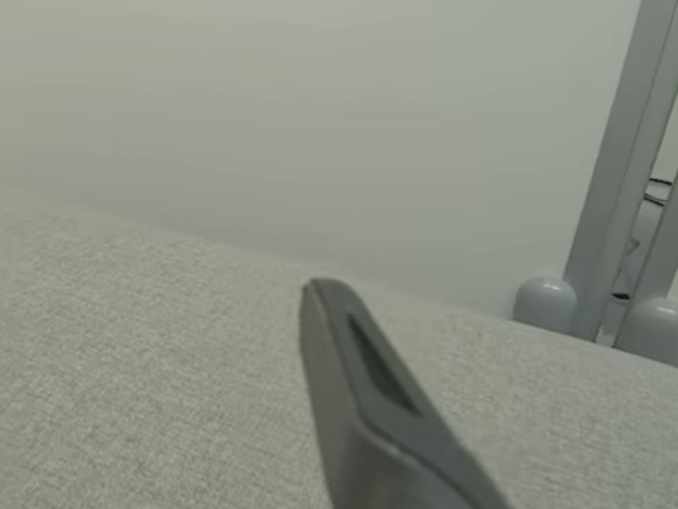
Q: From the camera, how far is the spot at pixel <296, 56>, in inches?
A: The spot at pixel <296, 56> sits 23.8 in from the camera.
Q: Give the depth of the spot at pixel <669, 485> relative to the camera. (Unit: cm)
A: Measured from the camera, the spot at pixel <669, 485> is 26.5 cm away.
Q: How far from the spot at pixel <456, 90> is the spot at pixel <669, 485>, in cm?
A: The segment joining the spot at pixel <669, 485> and the spot at pixel <456, 90> has a length of 36.7 cm.
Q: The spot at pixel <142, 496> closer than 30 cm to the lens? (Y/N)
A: Y.
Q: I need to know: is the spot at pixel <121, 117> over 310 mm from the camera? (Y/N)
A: Y.
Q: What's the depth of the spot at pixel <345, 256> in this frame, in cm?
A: The z-distance from the camera to the spot at pixel <345, 256> is 66.6 cm.
